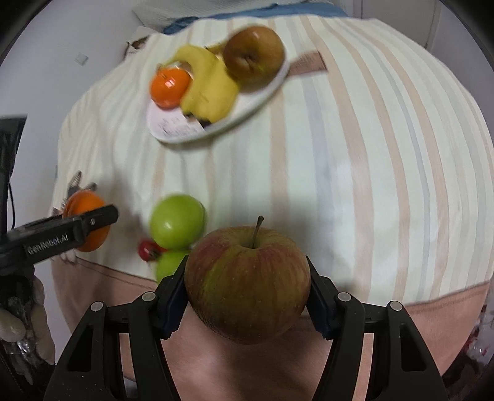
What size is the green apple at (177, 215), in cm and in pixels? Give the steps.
Physical size ≈ 4.8 cm
Opposite edges: (177, 194), (177, 249)
Size in pixels = 249 - 194 = 55 px
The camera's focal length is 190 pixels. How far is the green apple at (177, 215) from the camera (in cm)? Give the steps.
Depth = focal length * physical size / size in pixels = 190 * 4.8 / 55 = 16.6 cm
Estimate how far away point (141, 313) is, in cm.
6.0
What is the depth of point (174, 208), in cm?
15.5
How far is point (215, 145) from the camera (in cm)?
17.7
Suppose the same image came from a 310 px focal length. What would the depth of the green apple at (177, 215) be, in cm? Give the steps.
Depth = focal length * physical size / size in pixels = 310 * 4.8 / 55 = 27.1 cm
